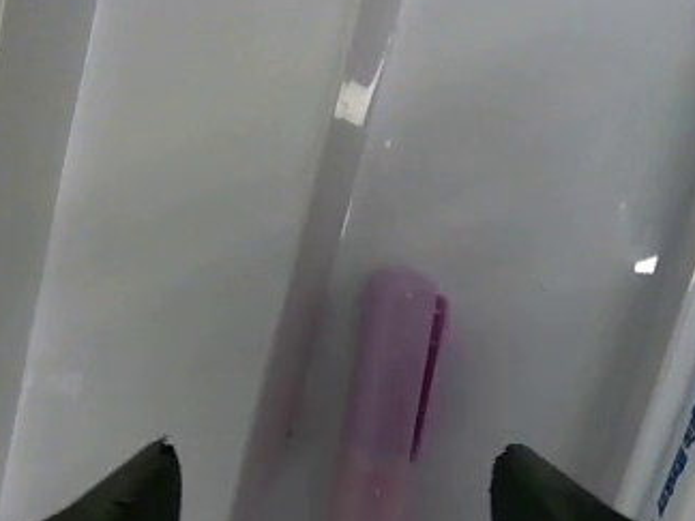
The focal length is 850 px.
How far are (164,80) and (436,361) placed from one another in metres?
0.100

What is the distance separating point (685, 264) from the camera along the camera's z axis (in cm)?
19.1

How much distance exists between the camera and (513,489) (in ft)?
0.409

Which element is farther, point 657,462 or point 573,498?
point 657,462

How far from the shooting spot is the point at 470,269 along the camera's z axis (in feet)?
0.667

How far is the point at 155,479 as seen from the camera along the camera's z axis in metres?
0.123

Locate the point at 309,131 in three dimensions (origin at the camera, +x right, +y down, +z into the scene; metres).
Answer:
(-0.009, -0.031, 0.213)

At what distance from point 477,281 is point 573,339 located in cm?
2.6

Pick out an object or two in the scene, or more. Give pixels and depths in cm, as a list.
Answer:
- lilac stick (376,487): 20.9 cm

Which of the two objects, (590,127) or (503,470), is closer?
(503,470)

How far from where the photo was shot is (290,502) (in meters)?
0.216

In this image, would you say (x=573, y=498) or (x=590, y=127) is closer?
(x=573, y=498)

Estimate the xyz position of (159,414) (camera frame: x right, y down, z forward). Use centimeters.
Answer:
(-5.1, 4.2, 22.5)

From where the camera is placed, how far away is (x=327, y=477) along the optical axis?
214 millimetres

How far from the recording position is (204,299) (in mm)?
221

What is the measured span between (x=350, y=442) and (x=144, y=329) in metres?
0.064

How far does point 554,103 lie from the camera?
19.8 centimetres

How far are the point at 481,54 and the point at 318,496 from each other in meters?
0.116
